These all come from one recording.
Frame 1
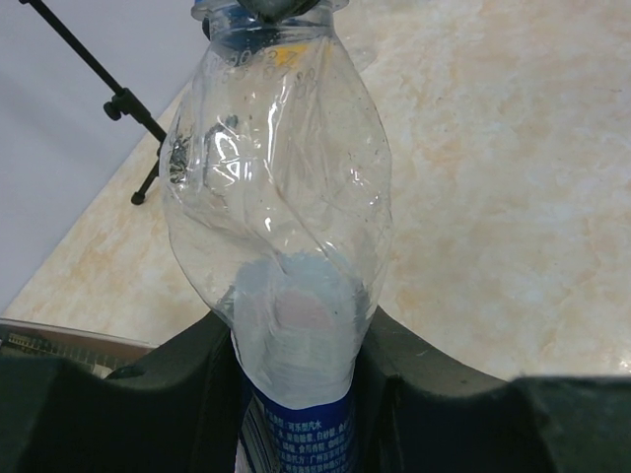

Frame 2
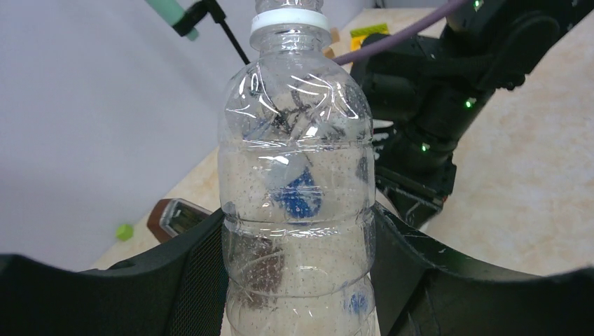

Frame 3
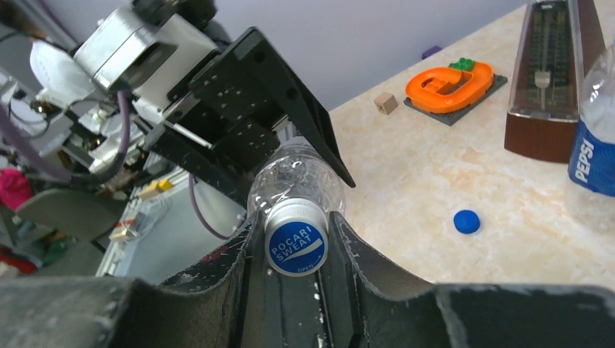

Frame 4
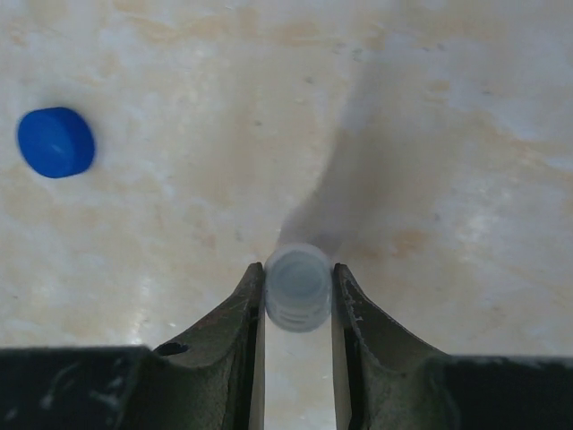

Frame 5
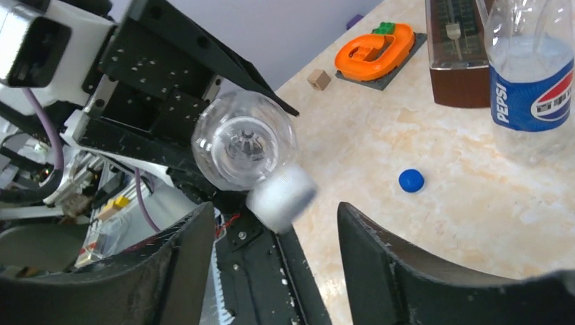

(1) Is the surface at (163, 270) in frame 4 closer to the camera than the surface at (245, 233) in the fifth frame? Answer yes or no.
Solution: yes
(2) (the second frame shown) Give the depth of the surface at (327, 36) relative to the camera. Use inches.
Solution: 4.5 inches
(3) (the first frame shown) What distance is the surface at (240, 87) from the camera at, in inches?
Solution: 3.2 inches
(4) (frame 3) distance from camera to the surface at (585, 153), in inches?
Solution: 10.8 inches
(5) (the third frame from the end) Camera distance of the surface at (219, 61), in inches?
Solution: 7.8 inches
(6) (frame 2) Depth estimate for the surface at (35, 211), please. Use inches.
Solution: 22.1 inches
